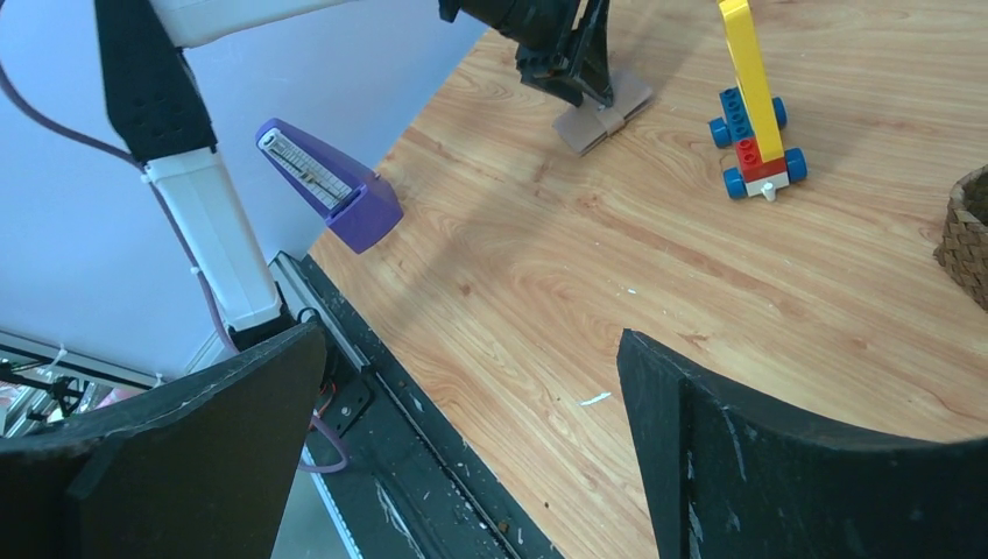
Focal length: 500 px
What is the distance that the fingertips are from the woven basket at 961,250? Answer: 338mm
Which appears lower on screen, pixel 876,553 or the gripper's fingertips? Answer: pixel 876,553
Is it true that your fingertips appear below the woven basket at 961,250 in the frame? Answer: yes
